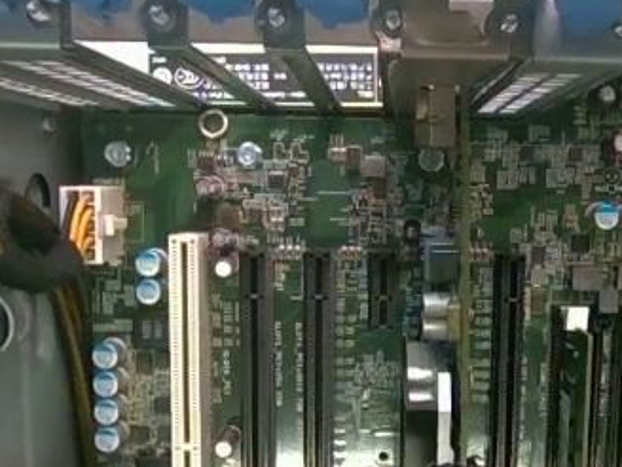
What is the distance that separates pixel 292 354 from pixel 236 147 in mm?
69

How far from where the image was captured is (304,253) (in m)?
0.242

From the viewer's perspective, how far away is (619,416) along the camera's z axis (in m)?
0.235

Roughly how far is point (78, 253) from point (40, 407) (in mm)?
55

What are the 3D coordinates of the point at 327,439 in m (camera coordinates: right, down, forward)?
(0.006, 0.068, 0.247)

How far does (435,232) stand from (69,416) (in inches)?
5.29

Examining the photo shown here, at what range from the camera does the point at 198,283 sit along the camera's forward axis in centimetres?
23.7

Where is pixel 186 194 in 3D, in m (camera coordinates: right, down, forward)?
(-0.039, -0.012, 0.248)

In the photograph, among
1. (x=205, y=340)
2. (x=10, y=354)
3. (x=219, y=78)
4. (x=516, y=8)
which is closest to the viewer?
(x=516, y=8)

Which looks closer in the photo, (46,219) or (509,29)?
(509,29)

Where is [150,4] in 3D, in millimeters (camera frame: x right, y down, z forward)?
(-27, -39, 135)

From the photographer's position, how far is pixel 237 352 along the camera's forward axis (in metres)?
0.249

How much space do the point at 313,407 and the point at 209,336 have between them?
41 mm

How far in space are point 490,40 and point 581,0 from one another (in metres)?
0.018

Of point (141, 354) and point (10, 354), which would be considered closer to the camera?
point (10, 354)

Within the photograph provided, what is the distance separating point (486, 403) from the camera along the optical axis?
0.240 m

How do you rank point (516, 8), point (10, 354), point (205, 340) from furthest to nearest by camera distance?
point (205, 340) → point (10, 354) → point (516, 8)

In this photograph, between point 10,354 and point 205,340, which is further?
point 205,340

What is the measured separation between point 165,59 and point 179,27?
26 millimetres

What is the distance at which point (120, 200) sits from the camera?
245mm

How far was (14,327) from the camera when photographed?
213mm

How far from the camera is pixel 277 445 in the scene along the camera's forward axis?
24.9cm

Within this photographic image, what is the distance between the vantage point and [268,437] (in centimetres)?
24.8
